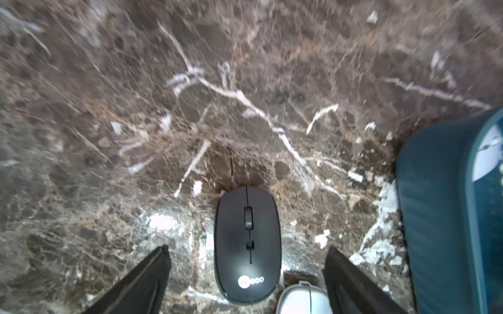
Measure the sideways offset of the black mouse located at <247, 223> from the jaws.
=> 1 mm right to line up with the black mouse located at <247, 223>.
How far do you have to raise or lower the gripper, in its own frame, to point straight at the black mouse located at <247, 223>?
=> The gripper's vertical error to the black mouse located at <247, 223>, expressed in its own frame, is 22 mm down.
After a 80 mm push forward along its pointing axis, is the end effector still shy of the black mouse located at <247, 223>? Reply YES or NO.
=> NO
